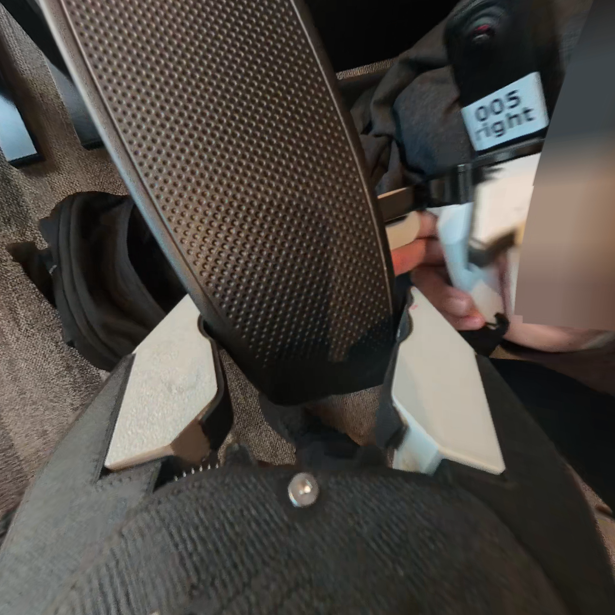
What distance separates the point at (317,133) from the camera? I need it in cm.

Approx. 10.3 cm.

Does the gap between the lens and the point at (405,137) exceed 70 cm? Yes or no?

No.

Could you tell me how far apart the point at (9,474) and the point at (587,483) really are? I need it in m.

Approx. 1.155 m.

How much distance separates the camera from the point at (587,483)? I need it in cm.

Approx. 24.5 cm.

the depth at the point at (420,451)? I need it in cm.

Approx. 6.4 cm.

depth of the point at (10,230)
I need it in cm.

Approx. 70.8 cm.

